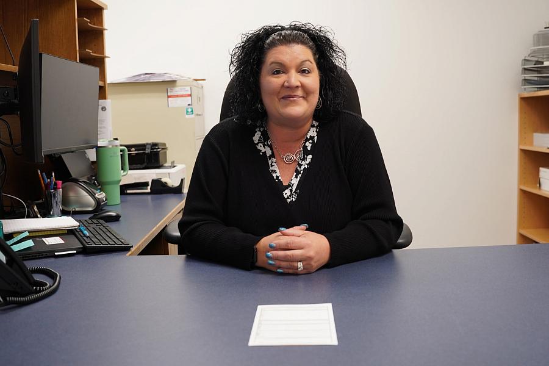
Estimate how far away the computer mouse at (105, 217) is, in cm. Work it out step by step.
Edge pixels: (93, 214), (120, 219)
Real span ~ 10.0 cm
Span in the image = sqrt((120 - 93)**2 + (219 - 214)**2) = 27 px
Focal length ~ 520 px
Distance from the camera = focal length * real span / span in the image = 520 * 10.0 / 27 = 192.6 cm
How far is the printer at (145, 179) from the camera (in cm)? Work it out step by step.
Edge pixels: (120, 181), (186, 180)
Real span ~ 33.1 cm
Span in the image = sqrt((186 - 120)**2 + (181 - 180)**2) = 66 px
Distance from the camera = focal length * real span / span in the image = 520 * 33.1 / 66 = 260.8 cm
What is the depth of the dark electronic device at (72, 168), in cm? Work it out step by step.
Edge pixels: (52, 166), (93, 166)
Real span ~ 18.1 cm
Span in the image = 93 - 52 = 41 px
Distance from the camera = focal length * real span / span in the image = 520 * 18.1 / 41 = 229.6 cm
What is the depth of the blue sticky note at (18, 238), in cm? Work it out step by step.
Edge pixels: (7, 244), (28, 232)
Real span ~ 6.7 cm
Span in the image = sqrt((28 - 7)**2 + (244 - 232)**2) = 24 px
Distance from the camera = focal length * real span / span in the image = 520 * 6.7 / 24 = 145.2 cm
